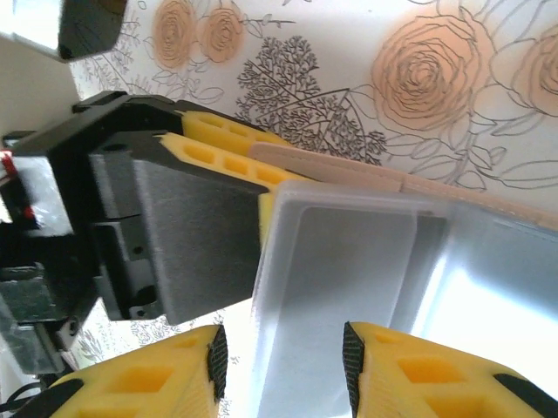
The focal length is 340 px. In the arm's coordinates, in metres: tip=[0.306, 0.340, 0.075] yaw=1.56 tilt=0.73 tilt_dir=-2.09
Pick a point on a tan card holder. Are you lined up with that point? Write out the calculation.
Tan card holder: pixel (320, 167)
Going straight down, the gripper lands at: (326, 311)
Gap right in the picture: about -0.017 m
Gap up in the picture: about 0.047 m
Picture right, in the arm's axes = (cos(yaw), sin(yaw)) = (cos(1.56), sin(1.56)) = (0.011, 1.000)
Picture up, in the arm's axes = (-sin(yaw), cos(yaw)) = (-1.000, 0.011)
Move = gap right * picture right + gap up * picture up = -0.017 * (0.011, 1.000) + 0.047 * (-1.000, 0.011) = (-0.047, -0.016) m
Target = tip + move = (0.306, 0.340) + (-0.047, -0.016) = (0.259, 0.324) m
Length of the move = sqrt((-0.047)^2 + (-0.016)^2) = 0.050 m
Lined up (within 0.02 m)? 0.050 >= 0.02, so no
